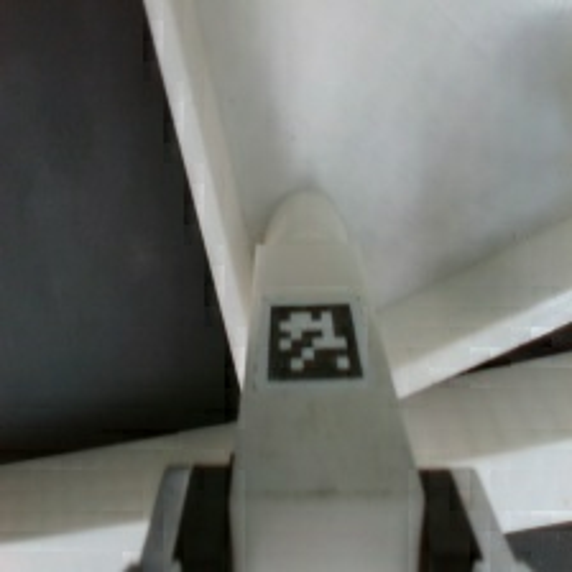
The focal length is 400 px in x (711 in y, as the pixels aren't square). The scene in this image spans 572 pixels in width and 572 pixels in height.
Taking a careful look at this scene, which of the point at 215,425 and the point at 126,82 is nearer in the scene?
the point at 126,82

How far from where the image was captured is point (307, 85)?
0.456 feet

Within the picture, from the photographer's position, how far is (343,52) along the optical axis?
0.448 ft

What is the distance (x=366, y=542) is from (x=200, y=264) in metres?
0.107

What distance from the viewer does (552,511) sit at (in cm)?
14.8

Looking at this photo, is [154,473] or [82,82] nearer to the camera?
[82,82]

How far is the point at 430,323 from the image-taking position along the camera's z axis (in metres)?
0.144

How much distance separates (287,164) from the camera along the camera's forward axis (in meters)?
0.145

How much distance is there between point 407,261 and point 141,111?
0.102 m

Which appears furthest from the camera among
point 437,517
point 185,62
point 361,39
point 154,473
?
point 154,473

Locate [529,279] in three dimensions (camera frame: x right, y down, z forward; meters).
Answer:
(0.083, 0.000, 0.140)

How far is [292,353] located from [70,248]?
113mm

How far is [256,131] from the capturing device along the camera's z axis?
5.61 inches

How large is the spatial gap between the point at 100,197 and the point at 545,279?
6.21 inches

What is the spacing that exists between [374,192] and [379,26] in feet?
0.106

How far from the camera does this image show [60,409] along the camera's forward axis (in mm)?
171

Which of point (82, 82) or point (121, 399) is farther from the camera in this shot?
point (121, 399)

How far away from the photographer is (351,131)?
5.62 inches

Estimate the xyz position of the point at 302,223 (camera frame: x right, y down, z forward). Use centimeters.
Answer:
(0.4, -1.1, 13.4)

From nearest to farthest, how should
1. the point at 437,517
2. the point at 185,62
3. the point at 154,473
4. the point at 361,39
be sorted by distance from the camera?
1. the point at 437,517
2. the point at 185,62
3. the point at 361,39
4. the point at 154,473

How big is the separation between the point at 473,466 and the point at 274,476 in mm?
107

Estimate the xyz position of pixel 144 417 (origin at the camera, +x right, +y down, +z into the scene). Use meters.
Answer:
(-0.062, 0.032, 0.172)

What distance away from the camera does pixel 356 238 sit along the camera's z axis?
5.97 inches
